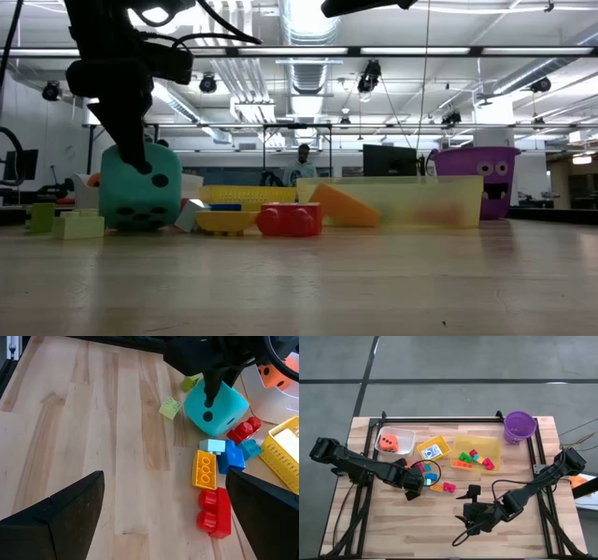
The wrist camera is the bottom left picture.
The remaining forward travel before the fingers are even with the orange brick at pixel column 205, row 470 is 19.1 cm.
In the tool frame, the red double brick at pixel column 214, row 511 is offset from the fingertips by 7.7 cm to the right, 12.6 cm down and 13.6 cm forward.
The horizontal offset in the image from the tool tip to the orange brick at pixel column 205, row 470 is 7.5 cm to the right.
